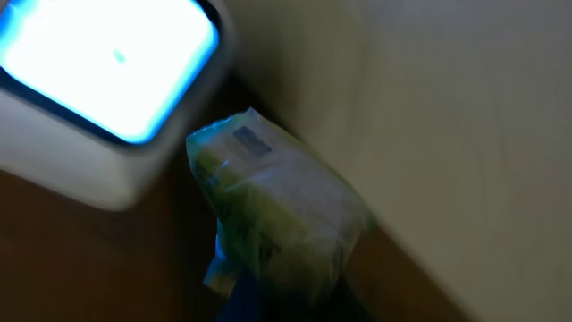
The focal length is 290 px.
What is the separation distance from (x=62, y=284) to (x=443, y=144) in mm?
266

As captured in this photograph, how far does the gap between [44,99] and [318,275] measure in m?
0.125

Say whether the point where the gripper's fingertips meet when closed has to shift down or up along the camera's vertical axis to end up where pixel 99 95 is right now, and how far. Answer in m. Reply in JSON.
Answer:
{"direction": "up", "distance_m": 0.063}

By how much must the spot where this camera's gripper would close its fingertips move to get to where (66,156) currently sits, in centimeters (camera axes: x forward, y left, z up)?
(2.9, 9.4, 3.6)

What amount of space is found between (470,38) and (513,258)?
259 millimetres

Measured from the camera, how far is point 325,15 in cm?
17.7

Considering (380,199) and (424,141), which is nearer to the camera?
(424,141)

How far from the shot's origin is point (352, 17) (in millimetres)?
171

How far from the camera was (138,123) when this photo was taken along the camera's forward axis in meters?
0.134

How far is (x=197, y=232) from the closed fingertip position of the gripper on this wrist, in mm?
138

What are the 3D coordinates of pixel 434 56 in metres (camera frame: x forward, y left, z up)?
(0.169, -0.089, 0.060)

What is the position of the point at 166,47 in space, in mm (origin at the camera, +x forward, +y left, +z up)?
(139, 56, 54)

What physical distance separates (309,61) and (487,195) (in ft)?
0.608

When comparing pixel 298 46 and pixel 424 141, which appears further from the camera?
pixel 424 141

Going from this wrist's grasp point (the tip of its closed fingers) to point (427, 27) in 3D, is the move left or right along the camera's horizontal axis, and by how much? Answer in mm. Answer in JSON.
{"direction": "right", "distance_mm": 79}

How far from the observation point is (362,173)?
0.294 metres

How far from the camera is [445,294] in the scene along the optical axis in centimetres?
44.1

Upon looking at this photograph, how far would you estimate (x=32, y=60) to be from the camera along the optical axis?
112 millimetres

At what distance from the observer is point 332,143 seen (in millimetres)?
278

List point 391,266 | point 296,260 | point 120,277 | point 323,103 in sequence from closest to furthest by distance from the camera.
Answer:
point 296,260 < point 120,277 < point 323,103 < point 391,266

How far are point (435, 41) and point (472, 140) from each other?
8.4cm

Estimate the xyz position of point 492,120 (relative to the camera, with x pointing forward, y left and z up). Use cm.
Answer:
(18.5, -13.4, 2.5)

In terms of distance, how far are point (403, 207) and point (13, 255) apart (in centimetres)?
31.4

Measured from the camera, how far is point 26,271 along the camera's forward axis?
0.503 feet

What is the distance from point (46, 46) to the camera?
0.114m

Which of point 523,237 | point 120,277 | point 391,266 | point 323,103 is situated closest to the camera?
point 120,277

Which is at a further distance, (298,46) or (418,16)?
(298,46)
